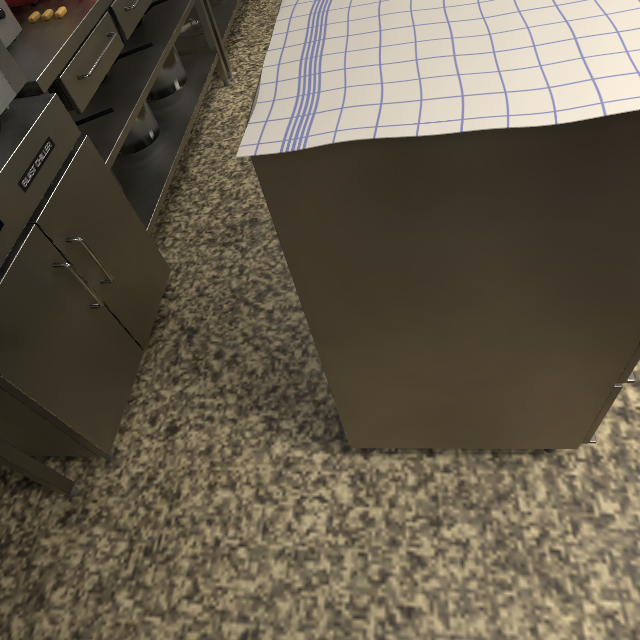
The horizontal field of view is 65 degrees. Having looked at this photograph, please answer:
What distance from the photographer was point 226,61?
2968mm

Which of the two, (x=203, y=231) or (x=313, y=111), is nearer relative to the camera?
(x=313, y=111)

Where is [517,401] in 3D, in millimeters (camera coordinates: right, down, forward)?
(444, 183, 1132)

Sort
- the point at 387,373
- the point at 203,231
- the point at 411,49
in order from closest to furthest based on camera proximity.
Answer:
the point at 411,49
the point at 387,373
the point at 203,231

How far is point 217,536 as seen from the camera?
4.730ft

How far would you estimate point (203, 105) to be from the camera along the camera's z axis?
2.920 meters

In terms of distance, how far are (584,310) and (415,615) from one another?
86.5cm

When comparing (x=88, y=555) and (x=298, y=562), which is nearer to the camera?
(x=298, y=562)

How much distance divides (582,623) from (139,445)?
1.337 m

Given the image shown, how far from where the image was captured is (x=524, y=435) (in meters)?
1.272

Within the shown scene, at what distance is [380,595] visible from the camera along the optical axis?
127.9 cm

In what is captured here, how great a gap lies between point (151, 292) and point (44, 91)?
699 millimetres

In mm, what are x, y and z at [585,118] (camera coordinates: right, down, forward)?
(281, -213, 532)

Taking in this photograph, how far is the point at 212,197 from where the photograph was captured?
238.7 centimetres

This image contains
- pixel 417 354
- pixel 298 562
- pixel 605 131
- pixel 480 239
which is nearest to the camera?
pixel 605 131

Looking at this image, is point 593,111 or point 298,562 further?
point 298,562

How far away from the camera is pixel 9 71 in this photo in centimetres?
130.9

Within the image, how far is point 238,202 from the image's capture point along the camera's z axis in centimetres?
232.9

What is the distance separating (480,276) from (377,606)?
922 millimetres

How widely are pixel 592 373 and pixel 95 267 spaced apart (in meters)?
1.348

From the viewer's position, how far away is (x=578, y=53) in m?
0.605

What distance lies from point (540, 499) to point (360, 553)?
0.502 meters

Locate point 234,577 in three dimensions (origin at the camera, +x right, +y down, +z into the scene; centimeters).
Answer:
(-23.3, 70.0, 136.8)
